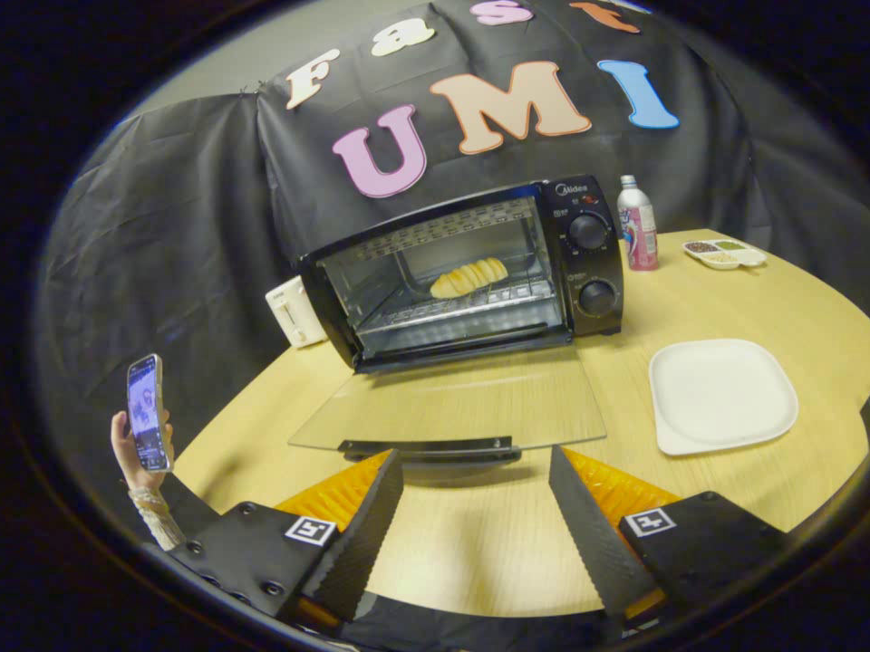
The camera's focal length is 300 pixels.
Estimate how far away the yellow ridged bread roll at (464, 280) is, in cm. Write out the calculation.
Physical size ≈ 10.4 cm
Opposite edges: (430, 293), (504, 265)
Apparent size = √((504 - 430)² + (293 - 265)²) = 79 px
Depth = focal length · physical size / apparent size = 300 · 10.4 / 79 = 39.5 cm
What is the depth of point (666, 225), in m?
0.63
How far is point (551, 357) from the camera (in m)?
0.32
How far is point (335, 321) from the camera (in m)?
0.34
